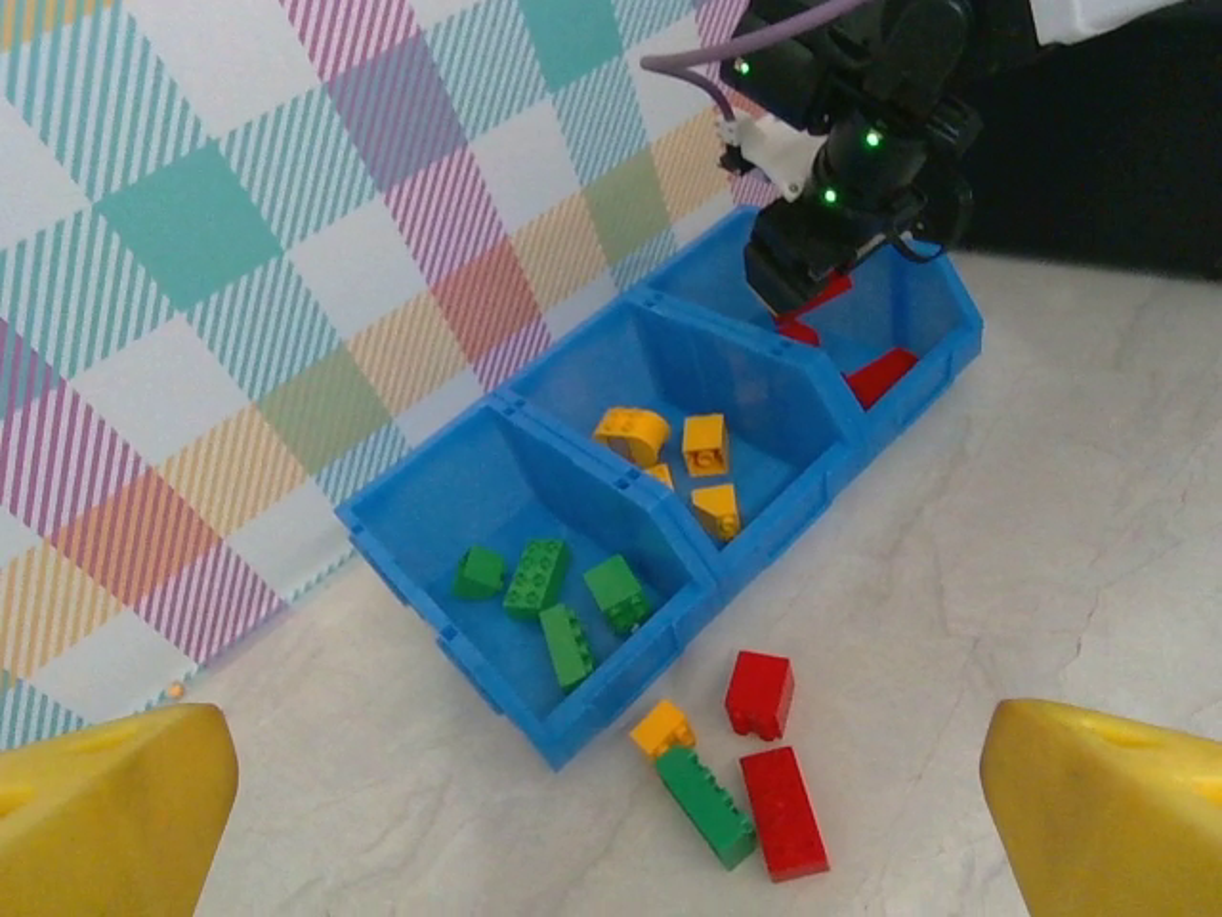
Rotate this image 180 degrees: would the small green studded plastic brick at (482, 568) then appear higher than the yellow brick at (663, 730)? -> No
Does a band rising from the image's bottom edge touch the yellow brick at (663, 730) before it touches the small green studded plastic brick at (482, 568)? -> Yes
